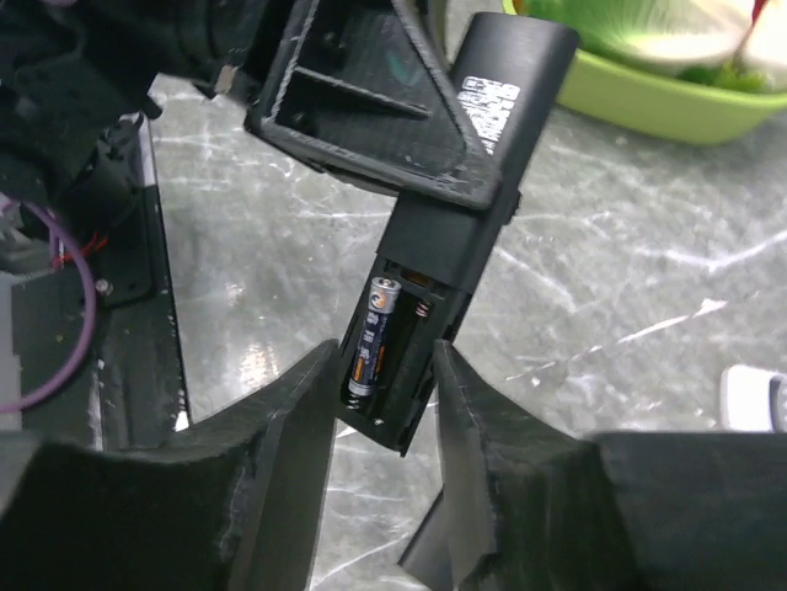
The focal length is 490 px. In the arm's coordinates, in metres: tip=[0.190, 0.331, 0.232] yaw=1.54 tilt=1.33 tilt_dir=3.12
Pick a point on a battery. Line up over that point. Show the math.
Battery: pixel (384, 292)
Going straight down, the gripper lands at: (389, 374)
Offset right in the picture ≈ -0.002 m
Offset up in the picture ≈ 0.025 m
Picture right, in the arm's axes = (cos(yaw), sin(yaw)) = (cos(1.54), sin(1.54)) = (0.031, 1.000)
Picture up, in the arm's axes = (-sin(yaw), cos(yaw)) = (-1.000, 0.031)
Move = offset right × picture right + offset up × picture up = -0.002 × (0.031, 1.000) + 0.025 × (-1.000, 0.031) = (-0.025, -0.001) m
Target = tip + move = (0.190, 0.331) + (-0.025, -0.001) = (0.165, 0.330) m
Distance to move = √((-0.025)² + (-0.001)²) = 0.025 m
Lined up before moving (within 0.02 m)? 0.025 ≥ 0.02, so no
